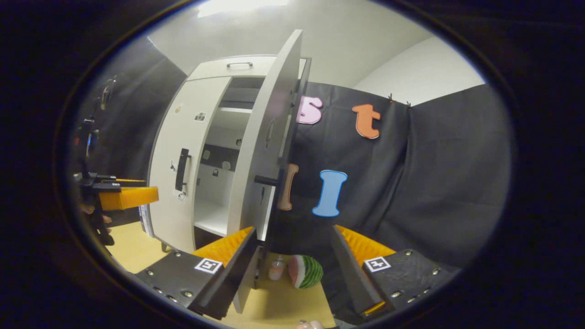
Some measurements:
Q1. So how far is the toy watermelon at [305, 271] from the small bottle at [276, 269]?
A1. roughly 15.7 centimetres

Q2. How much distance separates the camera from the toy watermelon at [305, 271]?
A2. About 59.9 centimetres.

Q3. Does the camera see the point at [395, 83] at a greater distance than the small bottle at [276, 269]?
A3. yes

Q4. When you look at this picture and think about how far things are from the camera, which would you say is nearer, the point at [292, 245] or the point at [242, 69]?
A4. The point at [242, 69] is closest.

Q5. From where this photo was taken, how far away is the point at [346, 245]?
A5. It's 10.3 centimetres away.

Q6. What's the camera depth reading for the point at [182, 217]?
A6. Estimated at 37.5 centimetres.

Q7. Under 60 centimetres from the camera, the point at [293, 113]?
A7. yes

